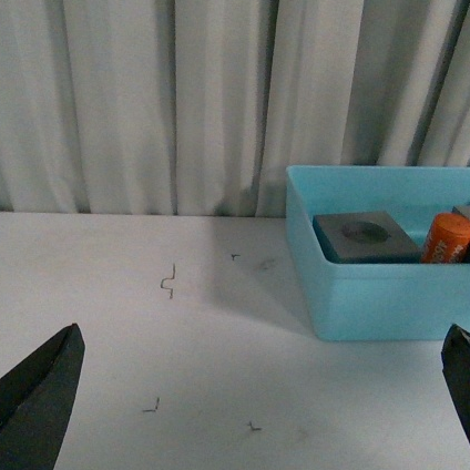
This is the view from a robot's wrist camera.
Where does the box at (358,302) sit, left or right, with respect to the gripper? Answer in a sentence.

With respect to the fingers, the box at (358,302) is located on the right.

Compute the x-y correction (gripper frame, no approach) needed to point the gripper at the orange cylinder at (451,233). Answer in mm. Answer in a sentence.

The gripper should go 247 mm to the right and 162 mm down.

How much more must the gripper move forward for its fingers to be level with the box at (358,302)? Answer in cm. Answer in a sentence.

The remaining forward travel before the fingers are even with the box at (358,302) is 26.1 cm.

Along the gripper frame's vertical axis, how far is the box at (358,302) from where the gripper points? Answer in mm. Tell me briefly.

The gripper should go 199 mm down.

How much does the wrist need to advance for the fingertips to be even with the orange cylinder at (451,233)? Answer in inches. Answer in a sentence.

The fingertips would draw even with the orange cylinder at (451,233) after a forward move of 13.1 in.

